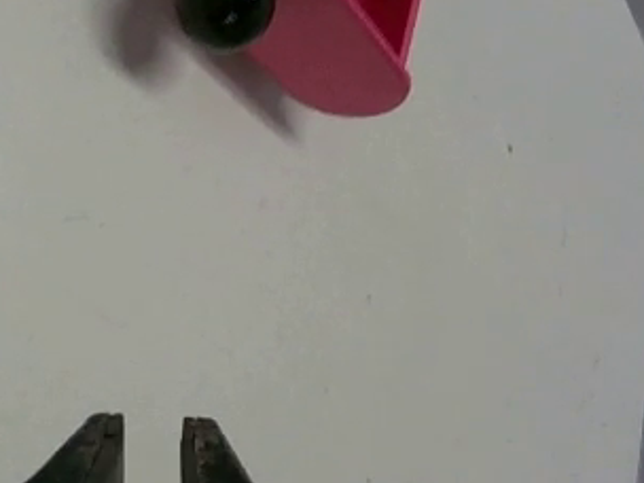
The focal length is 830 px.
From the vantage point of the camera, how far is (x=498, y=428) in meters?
0.52

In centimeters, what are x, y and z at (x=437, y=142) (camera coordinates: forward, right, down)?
(45.6, 5.8, -5.0)

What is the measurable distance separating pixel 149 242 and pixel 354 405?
0.15 meters

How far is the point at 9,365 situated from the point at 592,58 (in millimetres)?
554

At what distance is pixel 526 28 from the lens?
561 mm

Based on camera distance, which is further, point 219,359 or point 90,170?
point 219,359

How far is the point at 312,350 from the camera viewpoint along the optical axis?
0.35 meters

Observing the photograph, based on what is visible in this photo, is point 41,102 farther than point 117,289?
No

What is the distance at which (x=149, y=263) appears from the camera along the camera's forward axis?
27.6 centimetres

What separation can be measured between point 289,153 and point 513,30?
0.825 feet

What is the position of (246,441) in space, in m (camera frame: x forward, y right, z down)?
(0.317, -0.029, 0.077)

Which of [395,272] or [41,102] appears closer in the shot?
[41,102]

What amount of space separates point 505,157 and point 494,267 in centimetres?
6.8

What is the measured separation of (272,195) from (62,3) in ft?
0.38

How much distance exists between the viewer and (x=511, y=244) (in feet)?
1.77

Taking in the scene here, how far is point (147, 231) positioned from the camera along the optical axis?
0.28m

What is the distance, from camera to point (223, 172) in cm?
31.0

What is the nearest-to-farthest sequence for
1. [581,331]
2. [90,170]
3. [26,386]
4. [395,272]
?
[26,386] < [90,170] < [395,272] < [581,331]

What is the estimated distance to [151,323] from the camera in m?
0.28

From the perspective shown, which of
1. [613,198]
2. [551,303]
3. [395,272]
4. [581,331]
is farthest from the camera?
[613,198]

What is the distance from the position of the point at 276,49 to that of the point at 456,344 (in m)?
0.23

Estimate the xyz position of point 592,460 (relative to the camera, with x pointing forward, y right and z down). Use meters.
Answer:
(0.676, 0.209, 0.173)

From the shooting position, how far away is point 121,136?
26.9cm
